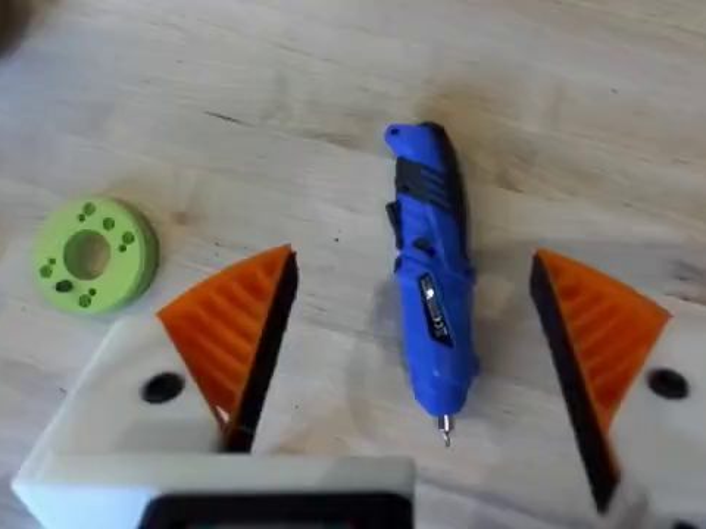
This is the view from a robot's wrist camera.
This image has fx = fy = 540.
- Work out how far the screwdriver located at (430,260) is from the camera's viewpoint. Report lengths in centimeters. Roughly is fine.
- About 36 cm.
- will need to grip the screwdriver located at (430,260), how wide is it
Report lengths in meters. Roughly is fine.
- Somewhere near 0.05 m.
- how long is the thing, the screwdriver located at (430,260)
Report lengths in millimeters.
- Roughly 201 mm at its longest.
